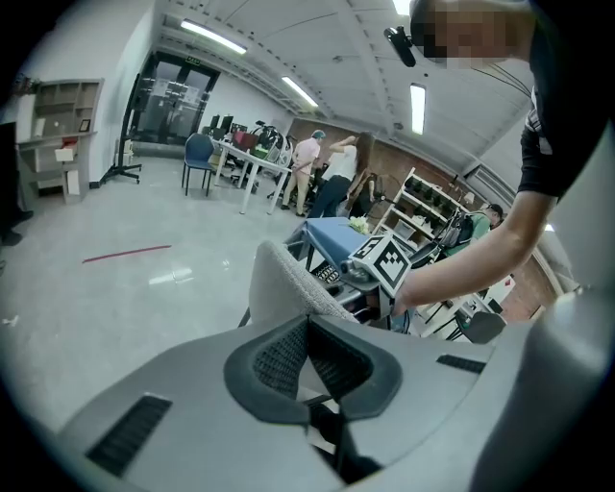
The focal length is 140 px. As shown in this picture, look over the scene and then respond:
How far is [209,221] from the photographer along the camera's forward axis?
4.794ft

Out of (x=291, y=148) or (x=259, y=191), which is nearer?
(x=291, y=148)

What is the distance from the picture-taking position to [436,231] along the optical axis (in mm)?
2538

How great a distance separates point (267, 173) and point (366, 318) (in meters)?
5.460

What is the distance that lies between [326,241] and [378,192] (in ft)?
7.690

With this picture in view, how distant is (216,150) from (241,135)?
1.712 m

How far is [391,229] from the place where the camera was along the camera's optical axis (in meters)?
3.425

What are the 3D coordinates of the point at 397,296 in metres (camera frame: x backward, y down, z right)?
(-0.198, 0.086, 0.142)

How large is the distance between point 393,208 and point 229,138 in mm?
3691

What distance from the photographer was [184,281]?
79.3 centimetres

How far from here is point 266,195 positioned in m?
3.193

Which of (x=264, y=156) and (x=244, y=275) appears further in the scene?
(x=264, y=156)

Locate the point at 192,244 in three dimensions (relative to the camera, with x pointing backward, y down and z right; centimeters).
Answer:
(-108.2, 2.6, -100.0)

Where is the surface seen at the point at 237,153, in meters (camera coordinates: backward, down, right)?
(-1.827, -1.302, -1.014)

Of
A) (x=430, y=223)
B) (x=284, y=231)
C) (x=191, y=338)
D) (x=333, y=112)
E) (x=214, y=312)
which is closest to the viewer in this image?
(x=191, y=338)

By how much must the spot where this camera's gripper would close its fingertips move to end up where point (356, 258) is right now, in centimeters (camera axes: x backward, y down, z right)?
(-12.3, -2.4, 7.5)

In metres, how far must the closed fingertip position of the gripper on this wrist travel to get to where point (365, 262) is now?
0.114

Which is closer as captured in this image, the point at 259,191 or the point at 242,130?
the point at 242,130

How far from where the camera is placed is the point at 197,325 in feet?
2.074

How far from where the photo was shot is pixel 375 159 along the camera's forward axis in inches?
141.19

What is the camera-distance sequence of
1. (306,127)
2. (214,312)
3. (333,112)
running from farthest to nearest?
(306,127) > (333,112) > (214,312)

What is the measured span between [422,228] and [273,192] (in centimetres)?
357.9

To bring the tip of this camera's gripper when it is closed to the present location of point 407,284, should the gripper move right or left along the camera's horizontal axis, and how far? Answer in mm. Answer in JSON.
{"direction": "right", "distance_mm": 154}

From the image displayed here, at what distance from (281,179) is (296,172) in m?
0.714

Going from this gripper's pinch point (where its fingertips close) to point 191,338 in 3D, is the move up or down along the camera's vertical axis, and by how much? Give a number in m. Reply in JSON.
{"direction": "down", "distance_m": 0.459}

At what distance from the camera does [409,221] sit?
288.7 cm

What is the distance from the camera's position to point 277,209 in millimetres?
2678
